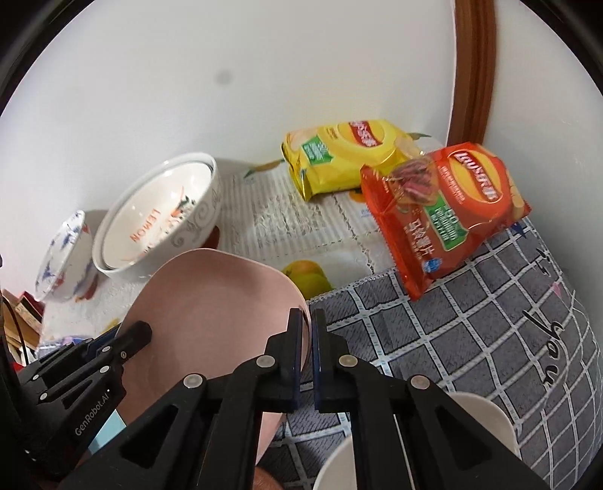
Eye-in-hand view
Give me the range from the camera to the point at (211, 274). 166mm
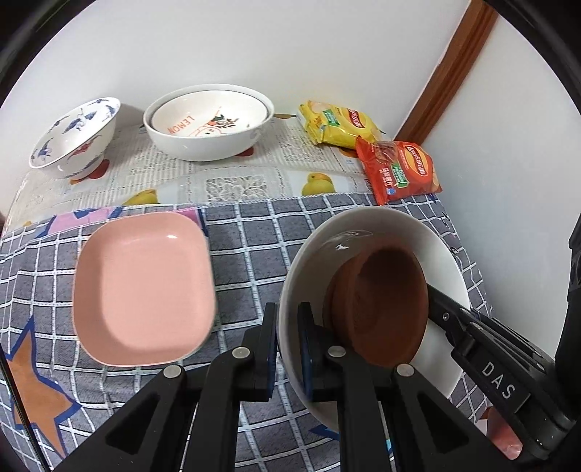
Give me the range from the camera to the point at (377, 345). 114mm
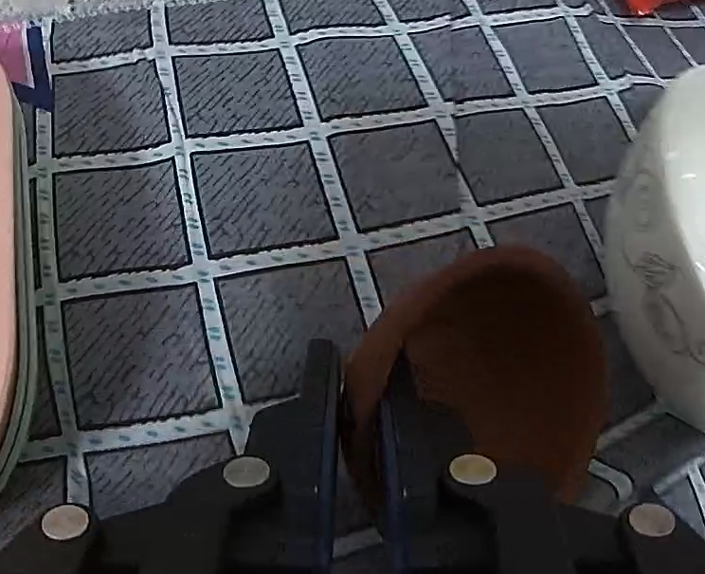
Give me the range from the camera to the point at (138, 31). 174mm
